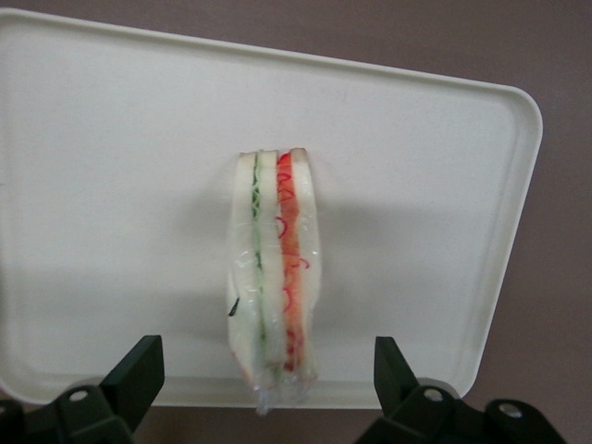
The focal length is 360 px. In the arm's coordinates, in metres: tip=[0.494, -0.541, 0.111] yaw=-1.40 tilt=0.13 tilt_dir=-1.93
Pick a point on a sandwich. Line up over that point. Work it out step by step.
Sandwich: pixel (275, 277)
Where the gripper would land: (269, 312)
Error right in the picture: about 0.004 m
Error up in the picture: about 0.016 m
Picture right, in the arm's axes = (cos(yaw), sin(yaw)) = (cos(-1.40), sin(-1.40)) = (0.170, -0.985)
Picture up, in the arm's axes = (-sin(yaw), cos(yaw)) = (0.985, 0.170)
Move = error right * picture right + error up * picture up = 0.004 * (0.170, -0.985) + 0.016 * (0.985, 0.170) = (0.016, -0.001) m
Target = tip + move = (0.494, -0.541) + (0.016, -0.001) = (0.510, -0.542) m
Length of the move = sqrt(0.016^2 + (-0.001)^2) = 0.016 m
Lined up to begin with (within 0.02 m)? 0.016 < 0.02, so yes
